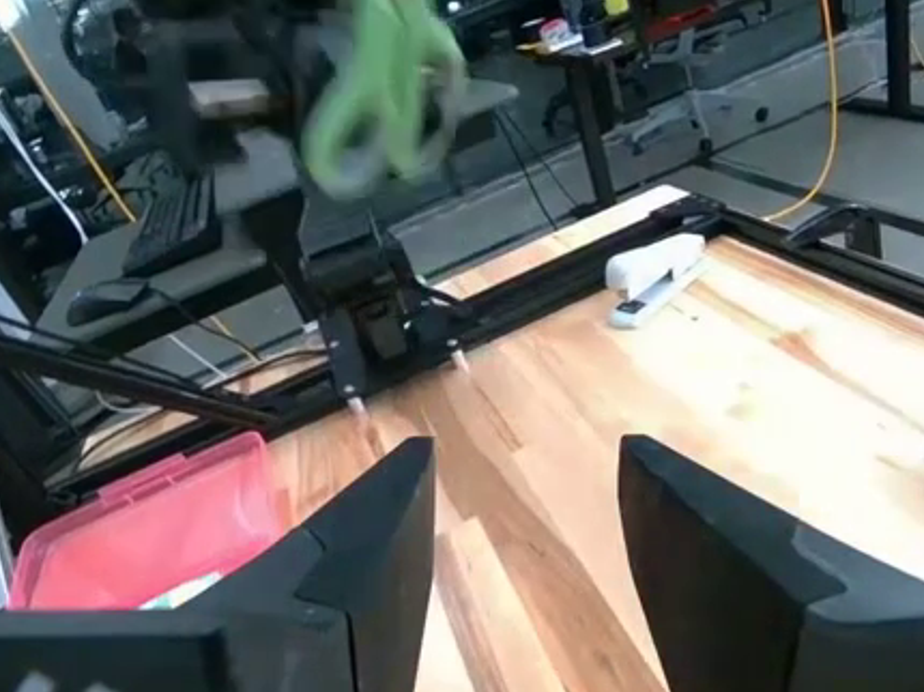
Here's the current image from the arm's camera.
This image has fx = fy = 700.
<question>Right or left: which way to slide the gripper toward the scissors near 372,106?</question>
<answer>Left, judging by the image.</answer>
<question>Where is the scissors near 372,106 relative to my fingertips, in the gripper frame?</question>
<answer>Move the gripper 2.2 in to the left, 1.8 in up and 9.6 in forward.</answer>
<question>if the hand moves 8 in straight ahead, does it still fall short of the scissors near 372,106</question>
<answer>yes</answer>
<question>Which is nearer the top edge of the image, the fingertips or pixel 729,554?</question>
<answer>The fingertips are nearer the top of the image than pixel 729,554.</answer>
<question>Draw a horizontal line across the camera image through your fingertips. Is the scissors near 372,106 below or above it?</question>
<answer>In the camera image, the scissors near 372,106 is above the fingertips.</answer>
